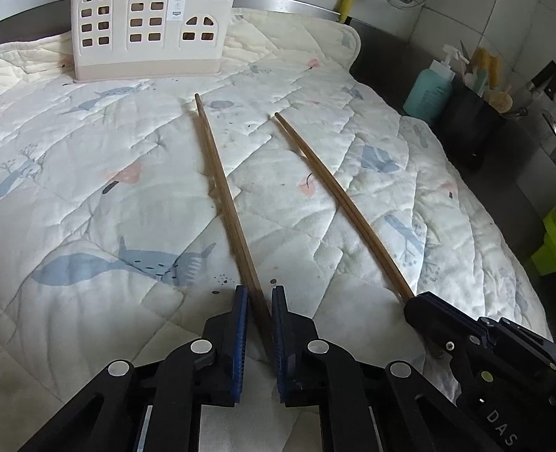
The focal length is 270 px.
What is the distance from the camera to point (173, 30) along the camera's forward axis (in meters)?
0.224

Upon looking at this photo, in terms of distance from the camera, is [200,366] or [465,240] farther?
[465,240]

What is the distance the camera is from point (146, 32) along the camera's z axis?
213 mm

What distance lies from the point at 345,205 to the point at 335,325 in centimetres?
8.7

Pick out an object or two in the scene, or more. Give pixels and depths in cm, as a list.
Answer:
- cream utensil holder [145, 32]: 21.2 cm
- black tool caddy [472, 119]: 32.0 cm
- quilted mat [40, 163]: 13.9 cm
- teal pump bottle [430, 91]: 36.3 cm

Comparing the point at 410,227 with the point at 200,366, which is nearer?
the point at 200,366

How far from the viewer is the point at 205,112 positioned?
22.4 cm

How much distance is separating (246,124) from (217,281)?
0.152m

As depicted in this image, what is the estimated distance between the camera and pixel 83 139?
165 millimetres

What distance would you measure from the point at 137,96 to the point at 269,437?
0.954ft

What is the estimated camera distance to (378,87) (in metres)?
0.477

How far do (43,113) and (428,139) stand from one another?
464 millimetres

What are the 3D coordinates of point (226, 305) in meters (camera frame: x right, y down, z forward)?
(-0.024, 0.037, 0.121)

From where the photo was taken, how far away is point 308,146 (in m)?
0.217

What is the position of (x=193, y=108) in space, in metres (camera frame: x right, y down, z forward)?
(-0.078, -0.110, 0.225)

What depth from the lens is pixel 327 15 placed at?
0.347m

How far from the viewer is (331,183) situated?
19.4 cm

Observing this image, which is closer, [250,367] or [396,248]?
[250,367]
